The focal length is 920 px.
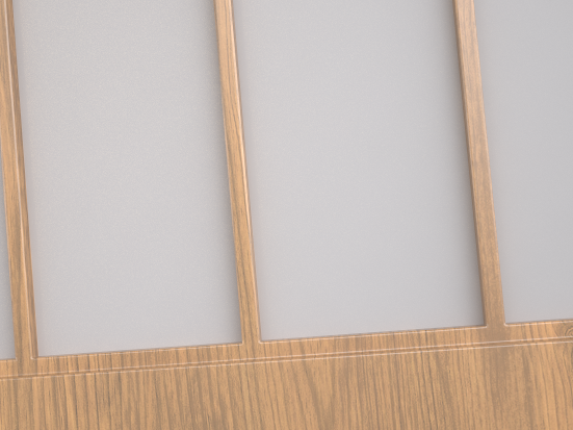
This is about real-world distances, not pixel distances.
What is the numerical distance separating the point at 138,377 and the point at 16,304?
0.09m

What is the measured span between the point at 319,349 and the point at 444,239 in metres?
3.27

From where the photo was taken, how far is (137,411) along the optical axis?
0.51 metres

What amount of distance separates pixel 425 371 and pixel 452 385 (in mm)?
16

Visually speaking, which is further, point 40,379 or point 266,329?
point 266,329

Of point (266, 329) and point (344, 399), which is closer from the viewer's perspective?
point (344, 399)

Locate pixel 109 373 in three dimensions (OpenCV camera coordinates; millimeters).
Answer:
(-99, 89, 511)

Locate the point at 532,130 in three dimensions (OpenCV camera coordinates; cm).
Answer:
(92, -31, 352)

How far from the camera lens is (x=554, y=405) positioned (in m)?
0.49

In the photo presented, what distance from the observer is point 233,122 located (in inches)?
20.5

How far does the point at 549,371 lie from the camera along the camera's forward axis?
493 mm

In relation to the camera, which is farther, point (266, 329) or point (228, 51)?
point (266, 329)

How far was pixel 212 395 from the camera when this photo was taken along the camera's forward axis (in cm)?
51

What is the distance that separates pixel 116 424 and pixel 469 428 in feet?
0.63

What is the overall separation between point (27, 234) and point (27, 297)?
0.12ft

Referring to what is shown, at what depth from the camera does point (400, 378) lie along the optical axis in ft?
1.64

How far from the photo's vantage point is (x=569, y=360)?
0.49 m

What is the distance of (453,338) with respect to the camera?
506 millimetres

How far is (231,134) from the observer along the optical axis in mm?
520

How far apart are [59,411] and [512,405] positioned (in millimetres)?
247

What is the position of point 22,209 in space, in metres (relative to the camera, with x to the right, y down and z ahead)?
(-0.15, 0.00, 0.53)
